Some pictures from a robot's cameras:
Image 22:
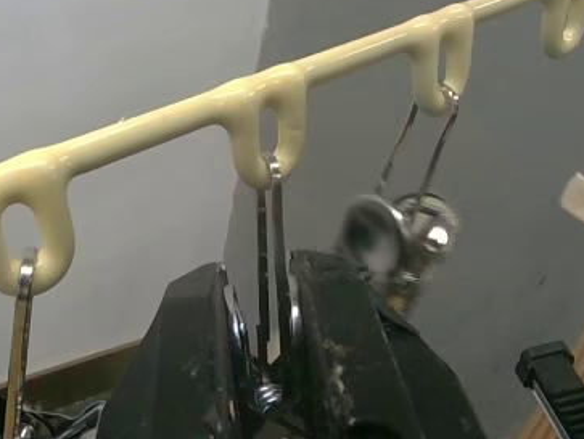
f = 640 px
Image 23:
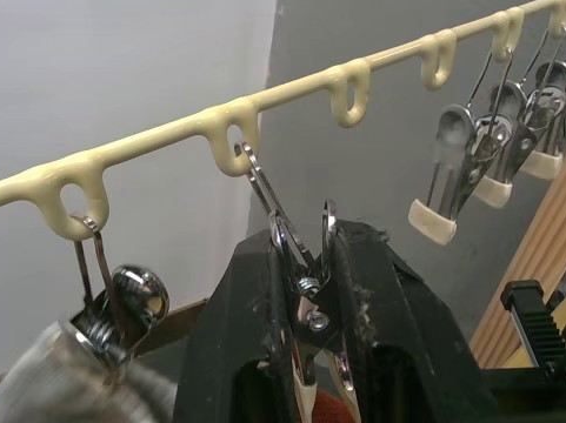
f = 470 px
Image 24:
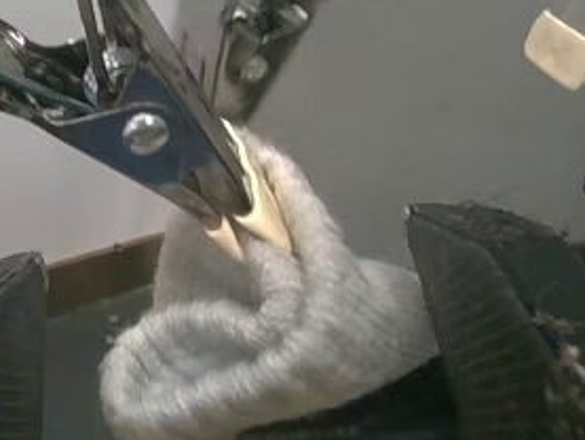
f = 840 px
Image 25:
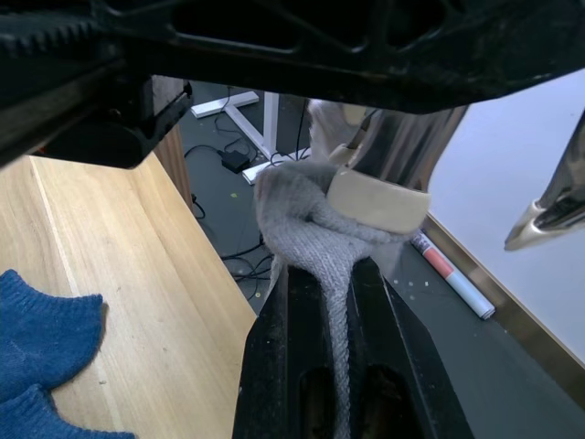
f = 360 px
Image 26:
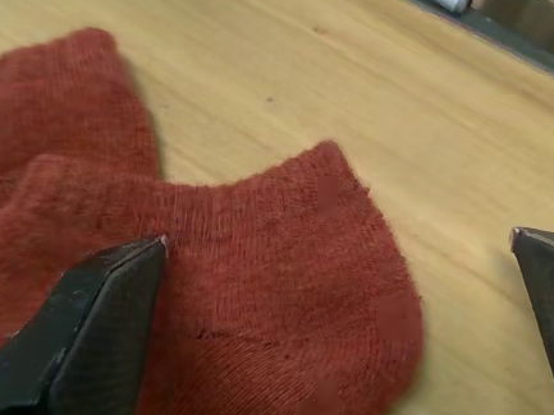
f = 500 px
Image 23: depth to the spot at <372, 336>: 6.6 cm
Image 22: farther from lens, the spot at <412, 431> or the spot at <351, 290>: The spot at <351, 290>
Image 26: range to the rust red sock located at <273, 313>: 10.1 cm
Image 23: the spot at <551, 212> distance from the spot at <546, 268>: 5.2 cm
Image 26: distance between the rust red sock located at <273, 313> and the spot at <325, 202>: 2.9 cm
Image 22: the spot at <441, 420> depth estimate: 6.8 cm
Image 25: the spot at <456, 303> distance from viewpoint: 100.4 cm
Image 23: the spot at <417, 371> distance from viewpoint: 6.1 cm
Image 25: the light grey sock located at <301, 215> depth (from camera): 8.1 cm
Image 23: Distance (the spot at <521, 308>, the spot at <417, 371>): 12.4 cm
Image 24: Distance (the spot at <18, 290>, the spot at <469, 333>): 5.1 cm
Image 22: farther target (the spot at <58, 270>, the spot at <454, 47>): The spot at <454, 47>
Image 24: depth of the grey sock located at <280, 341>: 11.4 cm
